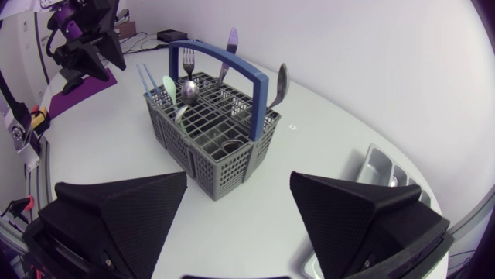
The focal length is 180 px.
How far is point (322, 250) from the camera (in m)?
0.061
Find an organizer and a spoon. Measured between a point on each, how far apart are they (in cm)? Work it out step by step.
Organizer: at (227, 118), depth: about 26.2 cm
Spoon: at (189, 91), depth: about 26.1 cm
Gap in the image plane: about 7.3 cm
Depth gap = 26.2 - 26.1 = 0.1 cm
Straight-line distance = sqrt(gap in the image plane^2 + depth gap^2) = sqrt(7.3^2 + 0.1^2) = 7.3 cm
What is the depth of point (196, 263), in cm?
20.3
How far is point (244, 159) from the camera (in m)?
0.252
